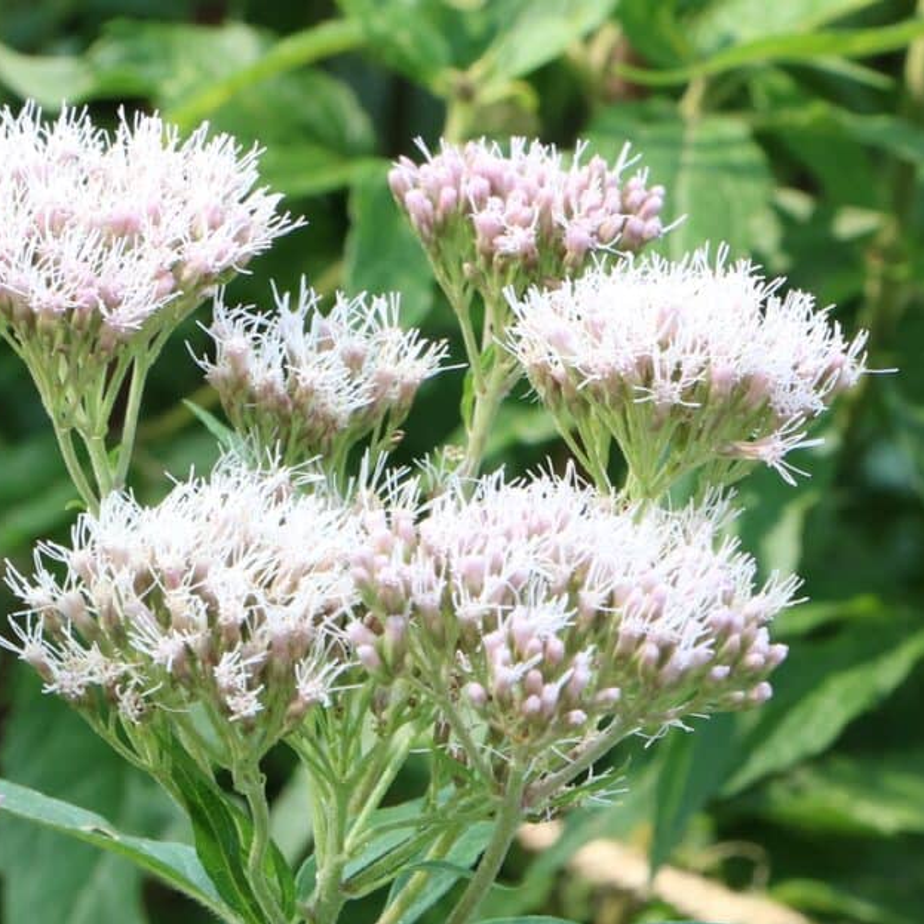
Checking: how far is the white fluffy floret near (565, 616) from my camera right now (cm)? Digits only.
38.1
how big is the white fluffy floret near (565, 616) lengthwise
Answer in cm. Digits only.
4.8
